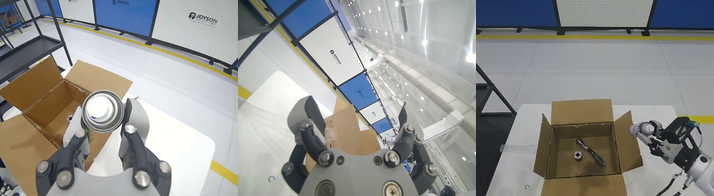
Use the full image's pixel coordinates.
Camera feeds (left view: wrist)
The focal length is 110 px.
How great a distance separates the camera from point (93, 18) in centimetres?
252.0

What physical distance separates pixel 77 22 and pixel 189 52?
3018mm

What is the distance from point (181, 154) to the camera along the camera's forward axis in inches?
17.52

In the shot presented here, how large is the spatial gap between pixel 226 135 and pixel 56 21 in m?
1.884

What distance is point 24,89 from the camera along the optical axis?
35.4cm

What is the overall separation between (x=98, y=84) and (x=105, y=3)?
2627mm

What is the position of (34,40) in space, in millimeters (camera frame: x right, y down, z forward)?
(-750, -510, 866)

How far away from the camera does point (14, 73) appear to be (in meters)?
0.603

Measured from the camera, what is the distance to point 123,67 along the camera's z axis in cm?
173.2

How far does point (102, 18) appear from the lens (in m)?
2.426

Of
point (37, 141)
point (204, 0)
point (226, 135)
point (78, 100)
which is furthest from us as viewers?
point (204, 0)

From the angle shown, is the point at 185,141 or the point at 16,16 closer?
the point at 185,141

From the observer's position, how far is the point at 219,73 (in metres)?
1.730

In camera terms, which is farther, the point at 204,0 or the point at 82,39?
the point at 82,39

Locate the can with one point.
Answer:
[102, 111]

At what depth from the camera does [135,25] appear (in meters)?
2.229

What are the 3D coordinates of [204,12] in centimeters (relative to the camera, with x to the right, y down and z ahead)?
(127.7, -126.5, 155.2)

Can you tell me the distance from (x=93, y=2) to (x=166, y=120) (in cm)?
294.9
